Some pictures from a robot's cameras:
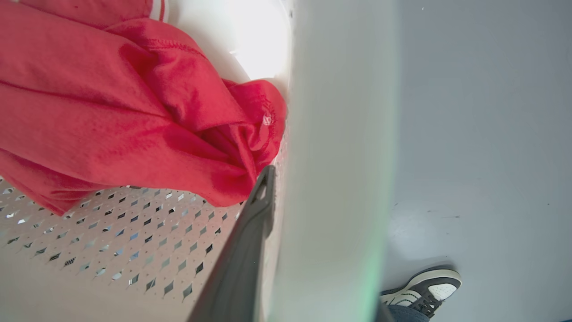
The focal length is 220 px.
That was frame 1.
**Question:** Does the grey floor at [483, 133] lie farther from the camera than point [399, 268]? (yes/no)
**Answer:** No

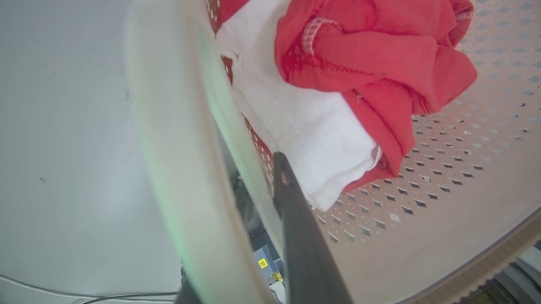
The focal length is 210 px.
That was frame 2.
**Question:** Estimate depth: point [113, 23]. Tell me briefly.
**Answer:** I'd estimate 32.3 cm.

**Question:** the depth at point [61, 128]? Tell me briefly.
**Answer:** Approximately 35.7 cm.

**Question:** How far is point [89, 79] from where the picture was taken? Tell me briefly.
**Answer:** 34.1 cm or so.

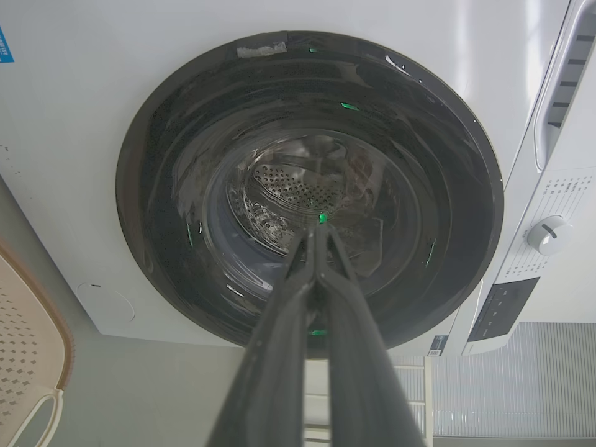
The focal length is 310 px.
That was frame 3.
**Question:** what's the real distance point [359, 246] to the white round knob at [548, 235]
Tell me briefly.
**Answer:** Around 28.0 cm.

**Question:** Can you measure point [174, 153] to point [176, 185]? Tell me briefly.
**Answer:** Estimated: 4.7 cm.

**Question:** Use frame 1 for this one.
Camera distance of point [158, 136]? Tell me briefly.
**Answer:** Roughly 16.9 cm from the viewpoint.

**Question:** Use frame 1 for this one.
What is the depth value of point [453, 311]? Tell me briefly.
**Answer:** Approximately 67.9 cm.

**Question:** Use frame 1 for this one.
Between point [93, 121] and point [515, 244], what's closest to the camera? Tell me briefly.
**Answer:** Point [93, 121] is closer.

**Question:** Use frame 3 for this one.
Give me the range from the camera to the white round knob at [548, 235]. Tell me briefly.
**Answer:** Roughly 41.1 cm.

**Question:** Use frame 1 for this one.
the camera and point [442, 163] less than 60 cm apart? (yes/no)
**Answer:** Yes

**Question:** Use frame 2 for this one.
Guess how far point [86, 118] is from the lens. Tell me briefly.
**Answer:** I'd estimate 36.0 cm.

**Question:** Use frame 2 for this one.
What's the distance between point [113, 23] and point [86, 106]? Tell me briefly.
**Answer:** It comes to 15.0 cm.

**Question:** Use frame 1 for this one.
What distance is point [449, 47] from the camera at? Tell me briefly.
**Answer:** Roughly 36.7 cm from the viewpoint.

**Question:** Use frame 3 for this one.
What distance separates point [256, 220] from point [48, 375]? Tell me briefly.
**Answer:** My estimate is 37.7 cm.

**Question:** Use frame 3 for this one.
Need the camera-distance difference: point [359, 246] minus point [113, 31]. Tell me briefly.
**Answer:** That's about 15.3 cm.

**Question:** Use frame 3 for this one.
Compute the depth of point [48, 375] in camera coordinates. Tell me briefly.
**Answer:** It's about 46.0 cm away.

